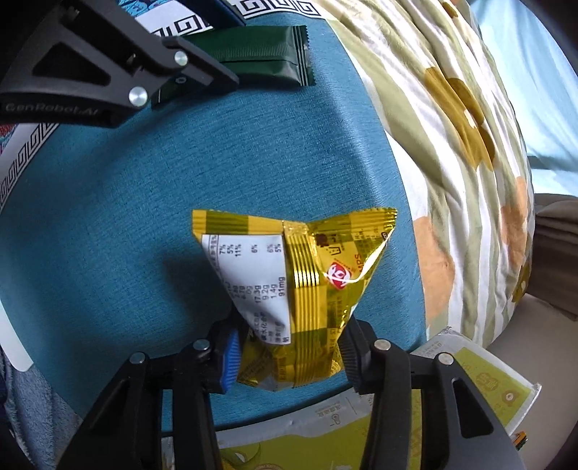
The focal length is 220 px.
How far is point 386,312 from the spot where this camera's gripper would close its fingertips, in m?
0.067

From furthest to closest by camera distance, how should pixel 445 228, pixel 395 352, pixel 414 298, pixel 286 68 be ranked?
pixel 445 228 → pixel 414 298 → pixel 286 68 → pixel 395 352

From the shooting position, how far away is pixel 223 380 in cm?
6.2

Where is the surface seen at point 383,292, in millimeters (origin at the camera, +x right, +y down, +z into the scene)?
(61, 30, 134)

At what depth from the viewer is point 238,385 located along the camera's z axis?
12.3 centimetres

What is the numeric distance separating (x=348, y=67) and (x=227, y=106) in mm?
87

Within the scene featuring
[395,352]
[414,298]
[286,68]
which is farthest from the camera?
[414,298]

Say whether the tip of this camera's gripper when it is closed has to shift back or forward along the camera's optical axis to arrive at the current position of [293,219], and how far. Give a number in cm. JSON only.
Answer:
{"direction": "back", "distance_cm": 1.9}

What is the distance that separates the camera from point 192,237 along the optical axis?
0.101 metres

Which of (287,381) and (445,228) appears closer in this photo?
(287,381)

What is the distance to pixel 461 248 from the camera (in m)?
0.370

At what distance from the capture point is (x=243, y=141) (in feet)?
0.322

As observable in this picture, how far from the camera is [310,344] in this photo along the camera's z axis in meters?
0.072

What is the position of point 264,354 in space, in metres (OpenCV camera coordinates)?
(-0.011, 0.046, 0.085)

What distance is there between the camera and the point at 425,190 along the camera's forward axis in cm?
30.9

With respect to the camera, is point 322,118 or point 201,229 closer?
point 201,229

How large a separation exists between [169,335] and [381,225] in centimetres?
12.4

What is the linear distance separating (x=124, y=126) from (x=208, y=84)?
0.179 feet

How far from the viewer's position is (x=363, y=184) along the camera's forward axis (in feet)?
0.379

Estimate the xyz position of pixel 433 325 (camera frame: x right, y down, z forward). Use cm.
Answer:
(32.6, 18.2, 40.5)

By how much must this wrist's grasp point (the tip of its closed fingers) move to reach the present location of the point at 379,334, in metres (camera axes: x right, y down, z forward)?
(0.062, 0.026, 0.011)

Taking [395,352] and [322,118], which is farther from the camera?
[322,118]

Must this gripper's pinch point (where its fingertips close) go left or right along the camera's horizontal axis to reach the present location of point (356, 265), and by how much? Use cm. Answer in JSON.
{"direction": "right", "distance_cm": 2.2}

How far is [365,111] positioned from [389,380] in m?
0.139

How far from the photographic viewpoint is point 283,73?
0.090 m

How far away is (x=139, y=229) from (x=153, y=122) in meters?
0.057

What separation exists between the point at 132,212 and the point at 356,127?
0.424 feet
